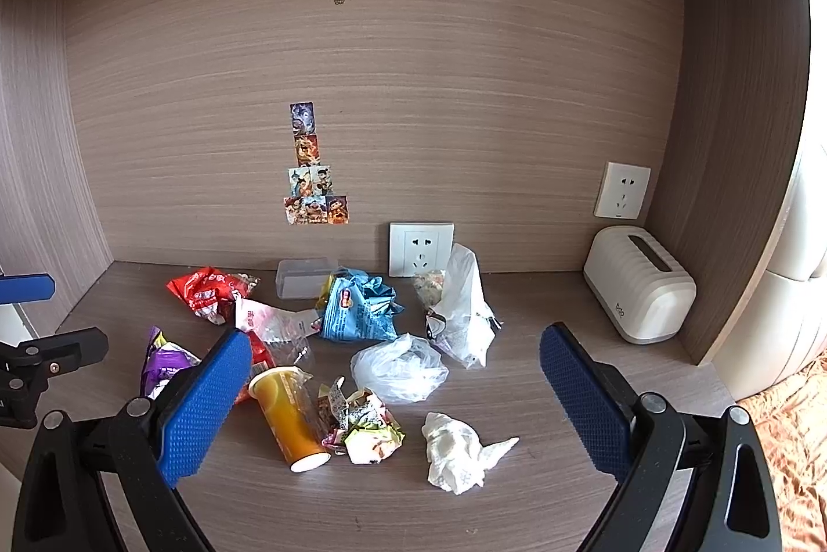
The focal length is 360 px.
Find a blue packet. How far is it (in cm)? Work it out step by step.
Location: (359, 310)
Endpoints: (325, 301), (394, 316)
Size in the image = √((394 − 325)² + (316 − 301)²) = 71 px
True size ≈ 7.7 cm
Depth = focal length × true size ÷ size in the image = 360 × 7.7 ÷ 71 = 39.0 cm
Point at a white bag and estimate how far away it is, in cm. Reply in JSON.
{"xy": [463, 310], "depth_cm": 36.5}
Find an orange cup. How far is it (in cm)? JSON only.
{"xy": [289, 420], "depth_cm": 25.8}
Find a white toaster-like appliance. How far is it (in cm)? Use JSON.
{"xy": [638, 284], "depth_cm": 36.0}
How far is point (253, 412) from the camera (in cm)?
30.0
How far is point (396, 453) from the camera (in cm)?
27.5
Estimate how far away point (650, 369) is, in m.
0.34
